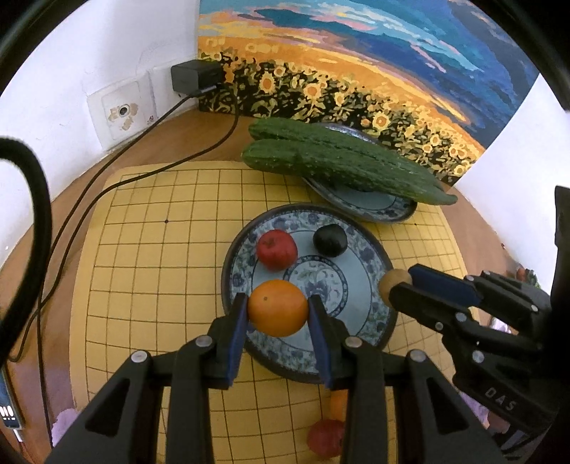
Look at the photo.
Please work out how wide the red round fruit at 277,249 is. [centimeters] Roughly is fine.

3 cm

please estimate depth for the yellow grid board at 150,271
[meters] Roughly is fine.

0.16 m

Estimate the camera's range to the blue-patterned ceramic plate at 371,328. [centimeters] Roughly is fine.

16 cm

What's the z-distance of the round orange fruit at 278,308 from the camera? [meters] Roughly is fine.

0.11 m

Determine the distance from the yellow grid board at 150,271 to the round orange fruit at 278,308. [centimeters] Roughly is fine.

12 cm

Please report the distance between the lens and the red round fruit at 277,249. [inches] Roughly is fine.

6 in

